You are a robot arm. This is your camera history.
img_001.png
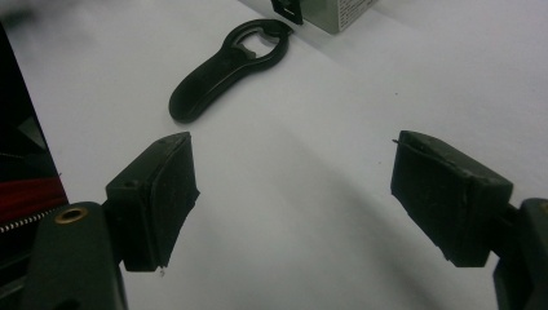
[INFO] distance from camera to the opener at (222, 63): 18.5 cm
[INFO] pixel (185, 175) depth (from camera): 9.0 cm
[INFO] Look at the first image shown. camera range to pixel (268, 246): 13.4 cm
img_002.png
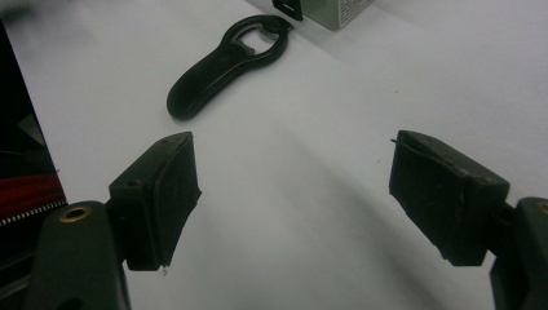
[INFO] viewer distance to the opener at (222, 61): 18.3 cm
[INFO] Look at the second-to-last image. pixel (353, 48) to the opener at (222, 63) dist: 8.4 cm
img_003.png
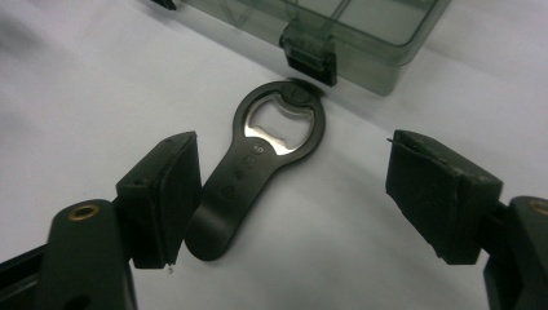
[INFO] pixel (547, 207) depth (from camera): 6.4 cm
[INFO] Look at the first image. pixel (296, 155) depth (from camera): 15.3 cm
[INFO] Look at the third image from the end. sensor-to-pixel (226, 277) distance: 13.2 cm
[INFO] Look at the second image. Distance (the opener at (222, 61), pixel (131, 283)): 13.9 cm
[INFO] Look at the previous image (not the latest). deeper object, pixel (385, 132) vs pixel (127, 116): pixel (127, 116)
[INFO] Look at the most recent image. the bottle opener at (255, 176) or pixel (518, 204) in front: pixel (518, 204)
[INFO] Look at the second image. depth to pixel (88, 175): 18.3 cm
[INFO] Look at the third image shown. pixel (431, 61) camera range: 13.7 cm
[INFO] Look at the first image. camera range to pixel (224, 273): 13.4 cm
